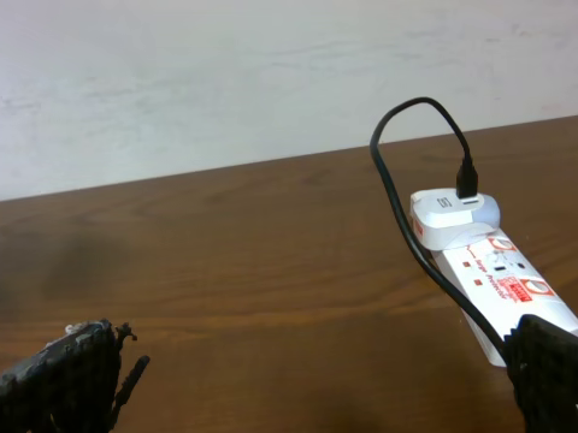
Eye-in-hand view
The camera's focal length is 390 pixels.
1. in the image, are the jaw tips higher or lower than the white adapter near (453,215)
In the image, the jaw tips appear lower than the white adapter near (453,215).
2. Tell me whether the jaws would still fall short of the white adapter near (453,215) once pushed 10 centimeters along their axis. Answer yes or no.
Yes
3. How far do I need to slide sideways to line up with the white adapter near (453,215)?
Roughly 12.1 centimeters to the right for the white adapter near (453,215).
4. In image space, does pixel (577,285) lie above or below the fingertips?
Pixel (577,285) appears above the fingertips in the picture.
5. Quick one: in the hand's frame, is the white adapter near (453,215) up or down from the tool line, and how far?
In the gripper's frame, the vertical correction needed to align with the white adapter near (453,215) is 6.5 centimeters down.
